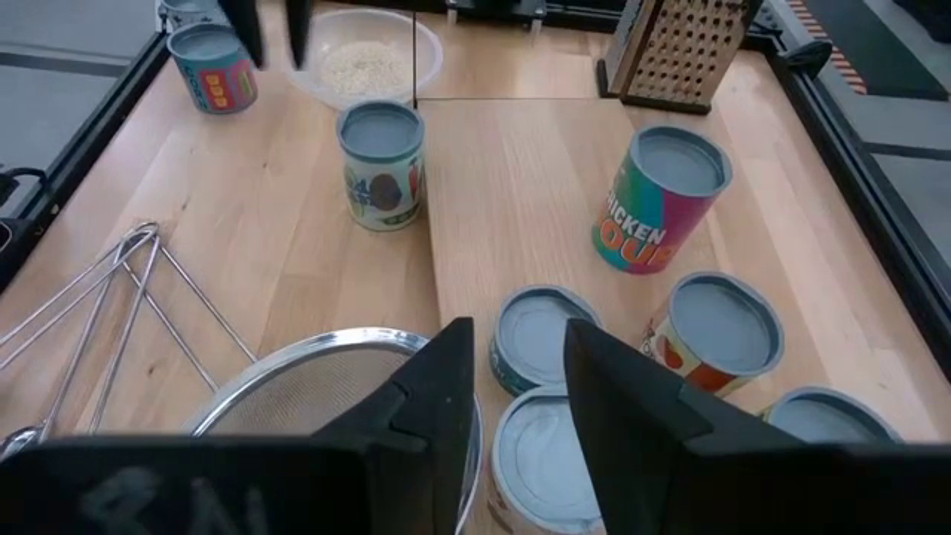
Looking at the wrist feed, should the fingers be moved up or down to point at the strainer at pixel column 302, row 385?
Answer:
Down.
Fingertips to the can at pixel column 675, row 173, what's the distance? Measure in mm.
Answer:
Roughly 244 mm.
Along the gripper's pointing direction, how far is the fingertip plane from the strainer at pixel column 302, row 385? Measure in mm.
Answer:
Roughly 163 mm.
Is the strainer at pixel column 302, row 385 left or right of the robot hand?
Answer:
Left.
